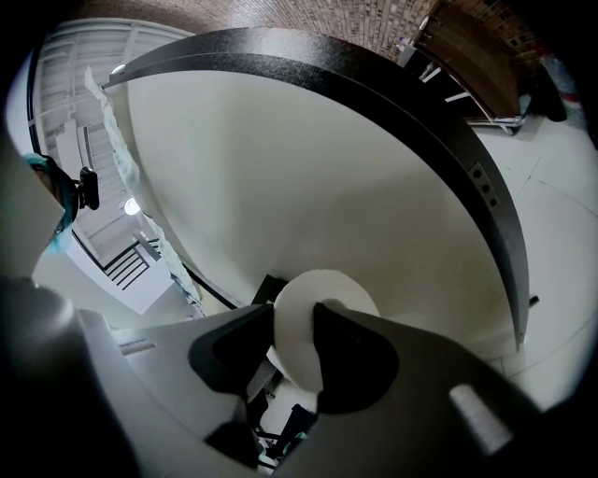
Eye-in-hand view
> Tell me the distance from the viewpoint to the point at (223,198). [inches] A rough figure will do.
5
> What's the distance to the point at (270,252) from the camera position, in inches? A rough figure will do.
7
> Which is the far one, the point at (403,245) or the point at (203,274)?
point at (203,274)
> Please report the distance between the lens and the point at (233,258). [inches] A rough figure will do.
10
